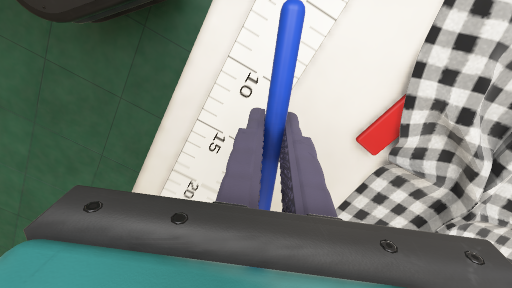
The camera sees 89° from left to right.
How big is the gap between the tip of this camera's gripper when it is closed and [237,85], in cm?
10.5

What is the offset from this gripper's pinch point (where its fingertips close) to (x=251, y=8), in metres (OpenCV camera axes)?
(-0.017, -0.120, 0.052)

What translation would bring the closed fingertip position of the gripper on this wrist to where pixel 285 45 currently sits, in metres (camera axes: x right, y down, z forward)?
(0.004, -0.040, -0.059)

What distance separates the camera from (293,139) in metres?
0.154

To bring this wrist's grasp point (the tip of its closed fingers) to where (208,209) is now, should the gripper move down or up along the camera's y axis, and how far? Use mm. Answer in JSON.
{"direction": "down", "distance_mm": 35}

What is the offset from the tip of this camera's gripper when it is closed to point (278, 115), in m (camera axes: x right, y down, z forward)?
(0.001, -0.002, -0.043)

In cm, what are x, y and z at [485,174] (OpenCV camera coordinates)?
(26.0, 3.5, 29.4)

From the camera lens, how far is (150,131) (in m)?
1.158

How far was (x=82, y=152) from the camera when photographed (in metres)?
1.229

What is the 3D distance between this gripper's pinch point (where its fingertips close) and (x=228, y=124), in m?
0.117

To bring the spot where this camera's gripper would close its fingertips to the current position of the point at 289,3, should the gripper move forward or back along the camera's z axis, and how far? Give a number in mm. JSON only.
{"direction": "back", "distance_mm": 67}

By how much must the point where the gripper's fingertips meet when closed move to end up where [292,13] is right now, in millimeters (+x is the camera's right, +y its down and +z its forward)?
(7, -55, -66)

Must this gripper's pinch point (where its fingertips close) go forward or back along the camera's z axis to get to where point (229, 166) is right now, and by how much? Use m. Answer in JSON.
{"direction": "back", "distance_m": 0.088}

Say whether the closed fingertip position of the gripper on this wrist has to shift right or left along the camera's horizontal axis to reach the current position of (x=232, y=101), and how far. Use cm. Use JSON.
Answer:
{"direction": "left", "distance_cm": 4.0}

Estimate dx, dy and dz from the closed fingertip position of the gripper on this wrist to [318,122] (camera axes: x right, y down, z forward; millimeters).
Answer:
(62, -10, 104)

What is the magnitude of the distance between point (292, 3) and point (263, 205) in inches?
5.21

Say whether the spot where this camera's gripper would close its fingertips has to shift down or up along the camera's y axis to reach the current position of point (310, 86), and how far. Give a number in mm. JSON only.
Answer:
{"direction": "up", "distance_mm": 49}

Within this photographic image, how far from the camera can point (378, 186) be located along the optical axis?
1.125 ft
